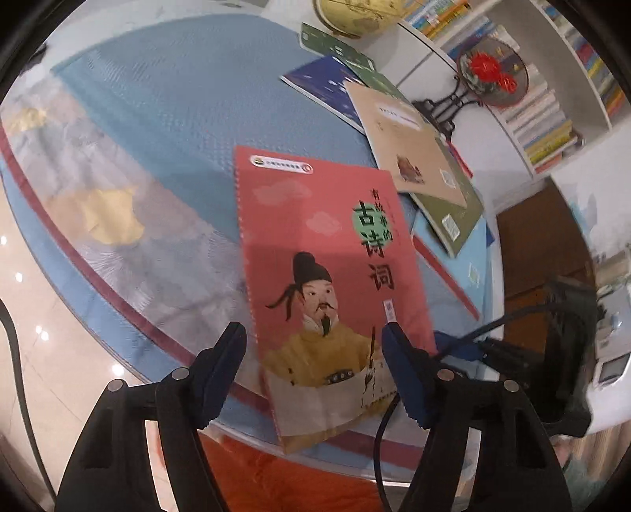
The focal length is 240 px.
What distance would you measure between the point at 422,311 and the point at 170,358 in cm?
20.0

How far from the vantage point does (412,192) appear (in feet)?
0.830

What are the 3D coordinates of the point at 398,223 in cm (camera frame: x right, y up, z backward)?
(8.0, 3.2, -22.4)

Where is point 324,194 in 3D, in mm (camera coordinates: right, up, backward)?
(8, 51, -195)

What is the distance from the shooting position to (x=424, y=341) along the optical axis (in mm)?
189

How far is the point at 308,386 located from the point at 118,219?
0.528ft

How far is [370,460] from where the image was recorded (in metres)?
0.135

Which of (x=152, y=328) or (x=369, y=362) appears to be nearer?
(x=152, y=328)

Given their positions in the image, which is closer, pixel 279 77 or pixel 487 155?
pixel 279 77

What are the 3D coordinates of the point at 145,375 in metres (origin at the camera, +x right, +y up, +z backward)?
(-0.092, -0.064, -0.095)

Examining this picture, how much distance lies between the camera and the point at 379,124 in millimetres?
284

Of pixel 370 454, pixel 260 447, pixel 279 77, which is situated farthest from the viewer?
pixel 279 77

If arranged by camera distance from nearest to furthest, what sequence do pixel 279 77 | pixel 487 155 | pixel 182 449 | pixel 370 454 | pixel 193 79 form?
pixel 182 449, pixel 370 454, pixel 193 79, pixel 279 77, pixel 487 155

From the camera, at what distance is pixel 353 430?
13.9 cm

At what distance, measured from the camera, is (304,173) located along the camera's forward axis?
194 millimetres

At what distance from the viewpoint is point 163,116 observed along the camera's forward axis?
0.508 feet

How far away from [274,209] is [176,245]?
73 millimetres

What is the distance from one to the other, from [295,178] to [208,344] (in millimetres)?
138

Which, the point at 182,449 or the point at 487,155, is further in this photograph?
the point at 487,155

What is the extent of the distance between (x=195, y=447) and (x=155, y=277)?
0.104 meters

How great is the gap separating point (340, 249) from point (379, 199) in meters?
0.076

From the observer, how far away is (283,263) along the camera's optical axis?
0.521 feet

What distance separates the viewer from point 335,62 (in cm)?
34.3
